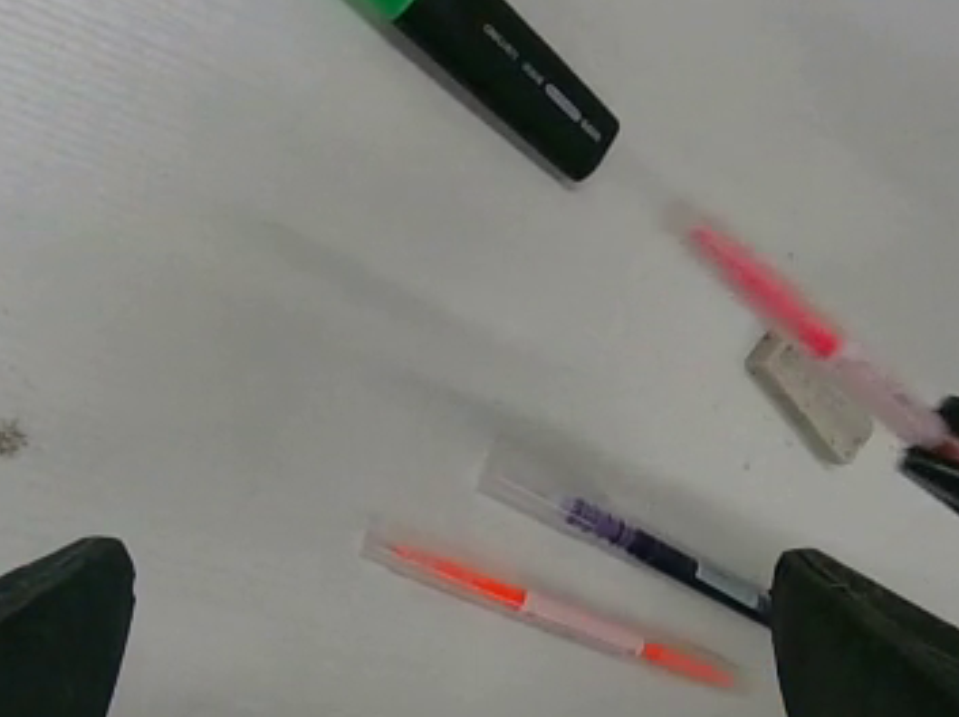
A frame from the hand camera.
Q: What is the lateral distance, with direction, from the gripper tips to the purple pen near column 620, row 539?
A: Right by 48 mm.
Q: Along the approach vector, what's the offset from the TCP to the green highlighter near column 455, row 20?
A: 189 mm.
Q: The purple pen near column 620, row 539 — how far ahead of the fingertips along the approach axis?
A: 108 mm.
